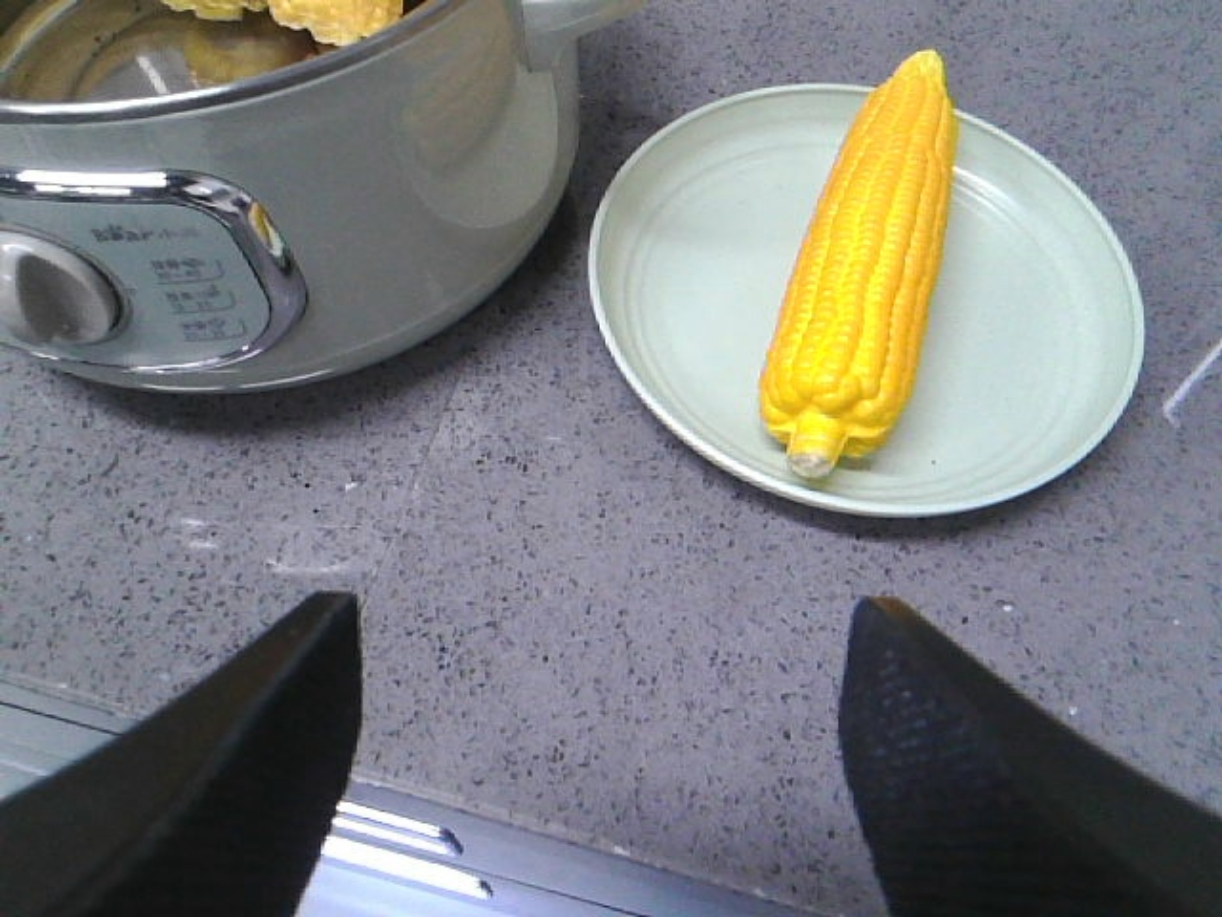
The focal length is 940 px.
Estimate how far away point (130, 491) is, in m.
0.323
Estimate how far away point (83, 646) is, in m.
0.295
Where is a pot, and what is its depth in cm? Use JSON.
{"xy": [239, 209], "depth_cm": 24.8}
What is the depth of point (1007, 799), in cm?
7.7
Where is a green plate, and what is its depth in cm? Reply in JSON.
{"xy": [1037, 329], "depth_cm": 35.5}
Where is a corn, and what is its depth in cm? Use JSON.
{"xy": [837, 377], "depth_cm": 29.6}
